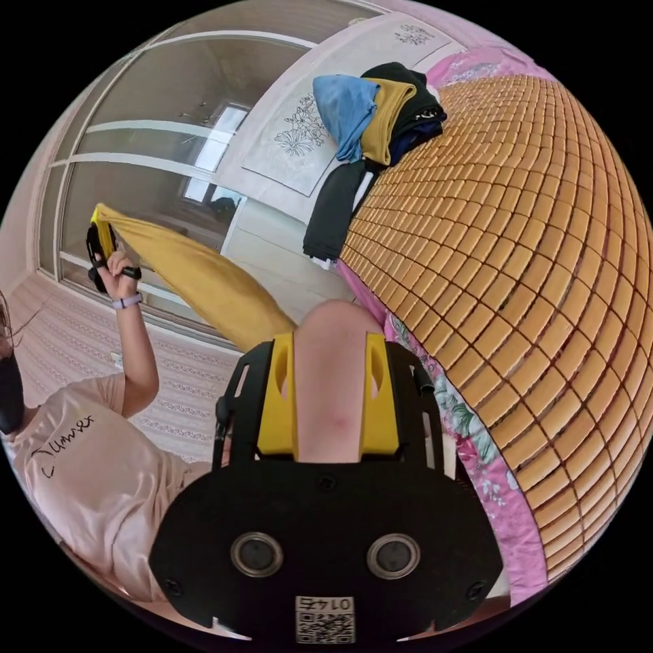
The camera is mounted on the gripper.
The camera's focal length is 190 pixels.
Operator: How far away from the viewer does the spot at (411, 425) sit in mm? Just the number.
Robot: 64
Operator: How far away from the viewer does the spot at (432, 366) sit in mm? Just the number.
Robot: 297
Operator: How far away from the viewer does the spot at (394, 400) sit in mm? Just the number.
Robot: 73
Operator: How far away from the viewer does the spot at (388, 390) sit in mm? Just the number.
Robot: 78
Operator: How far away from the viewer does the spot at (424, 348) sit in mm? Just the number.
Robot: 314
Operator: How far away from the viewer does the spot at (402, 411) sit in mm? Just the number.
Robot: 69
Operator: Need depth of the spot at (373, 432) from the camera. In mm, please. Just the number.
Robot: 63
